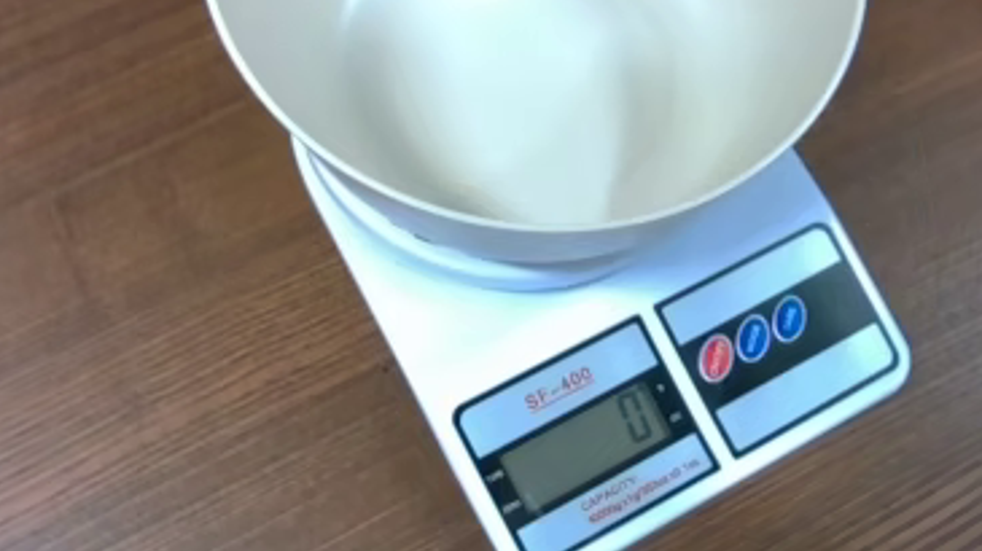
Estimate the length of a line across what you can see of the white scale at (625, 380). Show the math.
Actual size ~ 14.9 cm
Opposite edges: (408, 376), (802, 166)
Apparent size = sqrt((802 - 408)**2 + (376 - 166)**2) = 446 px
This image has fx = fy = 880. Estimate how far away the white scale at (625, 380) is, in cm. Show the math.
Depth = focal length * actual size / apparent size = 880 * 14.9 / 446 = 29.4 cm
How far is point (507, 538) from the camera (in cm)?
26.2
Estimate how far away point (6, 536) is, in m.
0.27
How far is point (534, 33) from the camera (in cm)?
28.2
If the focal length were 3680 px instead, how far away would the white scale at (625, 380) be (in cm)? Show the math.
Depth = focal length * actual size / apparent size = 3680 * 14.9 / 446 = 122.9 cm
